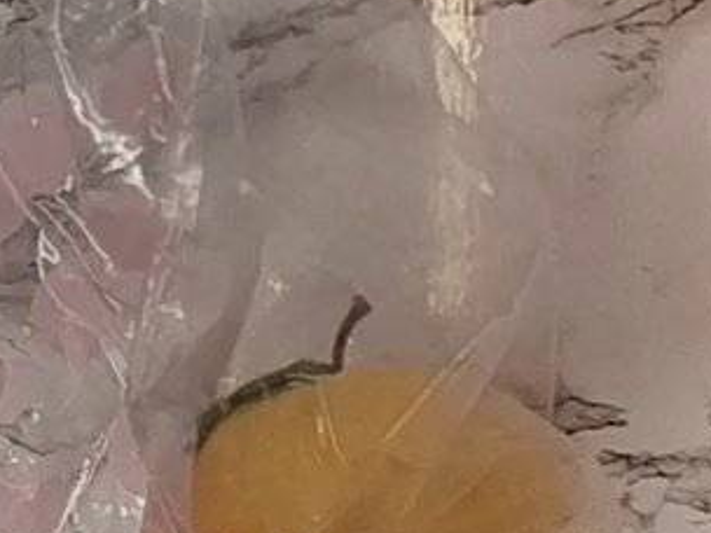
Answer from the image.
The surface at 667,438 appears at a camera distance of 19.1 centimeters.
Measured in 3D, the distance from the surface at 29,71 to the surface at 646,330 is 18.9 centimeters.
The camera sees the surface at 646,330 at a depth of 19.2 centimeters.
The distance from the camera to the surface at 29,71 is 22.5 centimeters.
